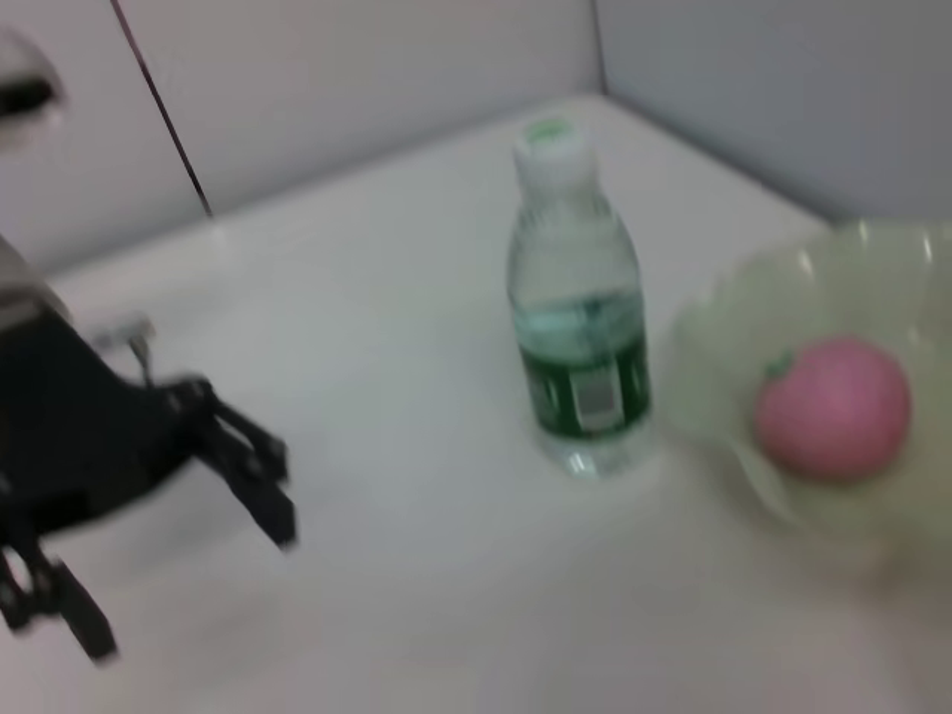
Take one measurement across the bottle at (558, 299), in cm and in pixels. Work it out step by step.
Actual span ~ 5.8 cm
Edges: (511, 308), (642, 284)
Span in the image = sqrt((642 - 511)**2 + (308 - 284)**2) = 133 px
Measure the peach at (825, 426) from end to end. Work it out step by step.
Actual span ~ 6.6 cm
Edges: (783, 467), (895, 360)
Span in the image = sqrt((895 - 783)**2 + (467 - 360)**2) = 155 px
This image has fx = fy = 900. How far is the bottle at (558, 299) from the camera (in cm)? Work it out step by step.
Distance from the camera = focal length * actual span / span in the image = 900 * 5.8 / 133 = 39.2 cm
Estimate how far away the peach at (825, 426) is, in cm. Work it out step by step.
Distance from the camera = focal length * actual span / span in the image = 900 * 6.6 / 155 = 38.3 cm
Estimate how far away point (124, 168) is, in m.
0.723
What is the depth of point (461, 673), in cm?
37.4
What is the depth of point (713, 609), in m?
0.376
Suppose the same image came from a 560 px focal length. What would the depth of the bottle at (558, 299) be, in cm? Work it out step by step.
Distance from the camera = focal length * actual span / span in the image = 560 * 5.8 / 133 = 24.4 cm
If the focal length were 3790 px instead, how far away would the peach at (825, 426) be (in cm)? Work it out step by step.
Distance from the camera = focal length * actual span / span in the image = 3790 * 6.6 / 155 = 161.4 cm
